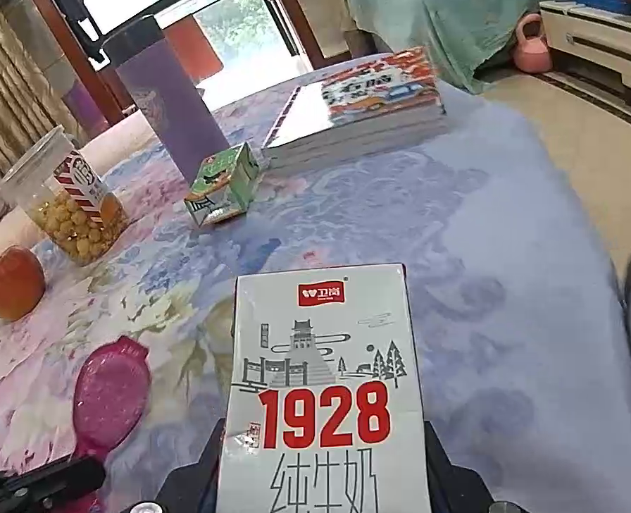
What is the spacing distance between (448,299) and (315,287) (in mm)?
96

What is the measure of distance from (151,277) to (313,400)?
27.7 centimetres

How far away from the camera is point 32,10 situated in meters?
1.962

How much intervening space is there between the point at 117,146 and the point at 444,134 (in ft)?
5.441

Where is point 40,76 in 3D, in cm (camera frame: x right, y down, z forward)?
(-161.3, -113.4, 205.5)

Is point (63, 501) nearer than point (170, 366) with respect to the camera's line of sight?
Yes

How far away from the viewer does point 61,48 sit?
216.6 cm

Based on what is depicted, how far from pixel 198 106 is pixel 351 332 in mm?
373

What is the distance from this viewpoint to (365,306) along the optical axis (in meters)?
0.107

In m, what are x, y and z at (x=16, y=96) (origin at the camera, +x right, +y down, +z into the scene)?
(-1.769, -1.033, 2.032)

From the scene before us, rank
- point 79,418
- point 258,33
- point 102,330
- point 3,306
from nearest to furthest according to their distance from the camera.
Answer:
point 79,418
point 102,330
point 3,306
point 258,33

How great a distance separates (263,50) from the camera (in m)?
3.484

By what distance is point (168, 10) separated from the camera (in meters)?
3.200

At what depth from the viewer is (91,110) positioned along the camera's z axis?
243.9cm

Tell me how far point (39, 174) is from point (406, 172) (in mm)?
359

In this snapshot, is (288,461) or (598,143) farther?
(598,143)

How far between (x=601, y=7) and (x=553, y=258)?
58.51 inches

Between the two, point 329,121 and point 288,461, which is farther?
point 329,121

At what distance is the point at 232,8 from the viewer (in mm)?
3247

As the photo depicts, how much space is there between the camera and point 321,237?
0.908ft

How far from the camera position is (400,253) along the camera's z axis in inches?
8.97

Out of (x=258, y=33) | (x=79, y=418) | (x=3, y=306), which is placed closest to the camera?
(x=79, y=418)

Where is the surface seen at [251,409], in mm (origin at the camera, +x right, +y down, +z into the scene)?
(-14, 34, 92)
